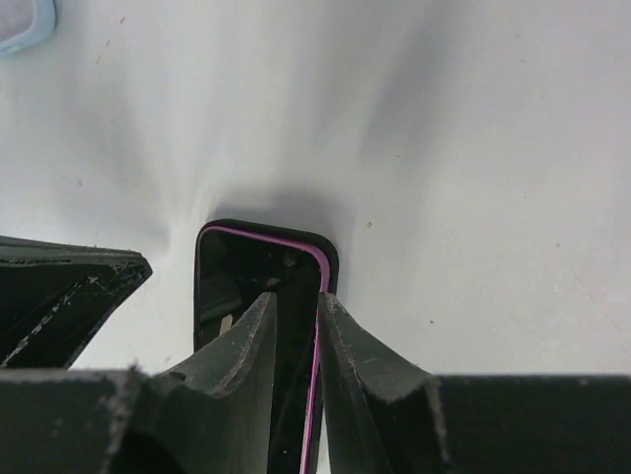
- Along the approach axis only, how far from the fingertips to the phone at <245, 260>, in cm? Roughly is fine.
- about 5 cm
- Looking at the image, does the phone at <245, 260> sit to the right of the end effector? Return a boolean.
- false
